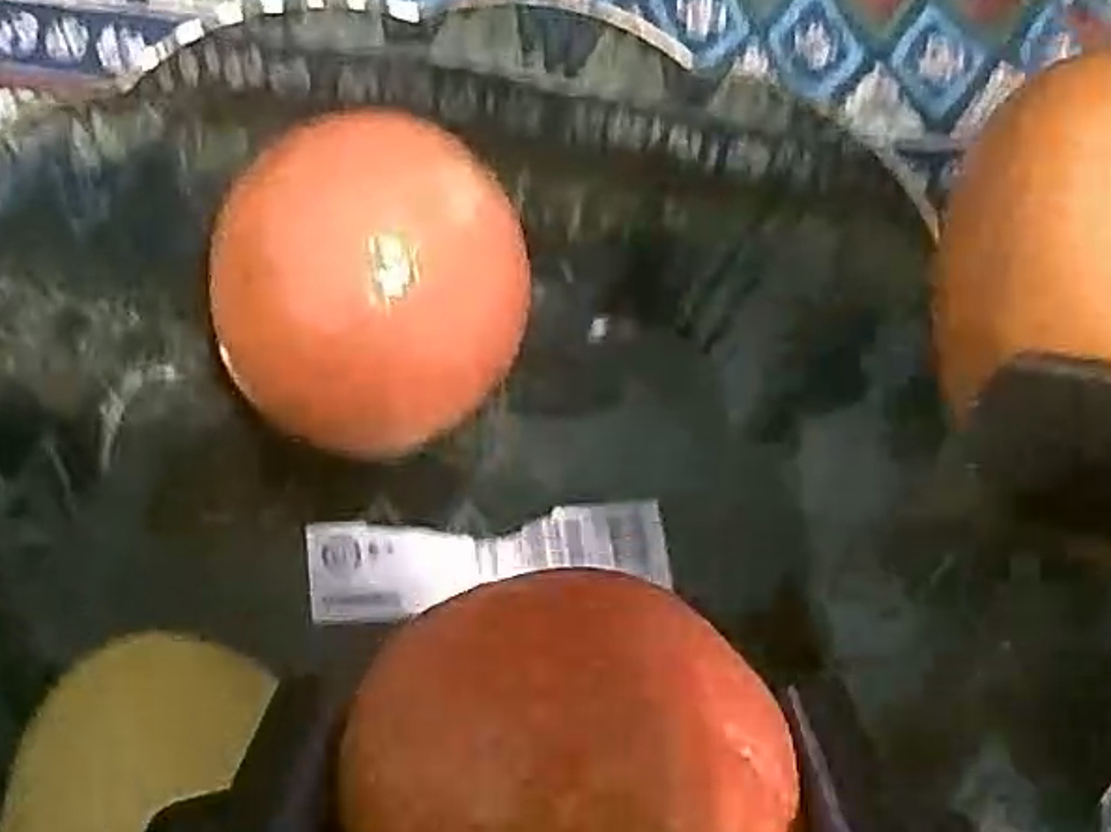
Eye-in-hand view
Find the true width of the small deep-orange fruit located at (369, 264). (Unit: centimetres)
6.1 cm
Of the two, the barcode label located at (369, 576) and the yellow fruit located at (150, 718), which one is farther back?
The barcode label
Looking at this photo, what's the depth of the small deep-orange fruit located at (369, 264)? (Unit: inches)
7.8 in
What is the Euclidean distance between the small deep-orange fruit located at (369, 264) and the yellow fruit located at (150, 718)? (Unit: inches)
3.4 in
